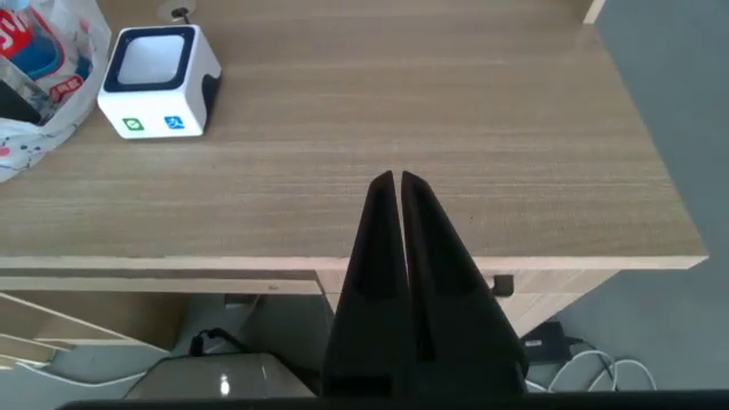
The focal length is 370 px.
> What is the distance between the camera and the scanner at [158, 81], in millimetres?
384 mm
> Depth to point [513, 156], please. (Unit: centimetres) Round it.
41 cm
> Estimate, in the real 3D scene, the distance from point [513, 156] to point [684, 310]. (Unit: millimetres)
1021 mm
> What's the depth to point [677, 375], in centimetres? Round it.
95 cm
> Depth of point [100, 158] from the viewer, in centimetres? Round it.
40 cm
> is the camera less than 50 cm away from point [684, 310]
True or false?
false
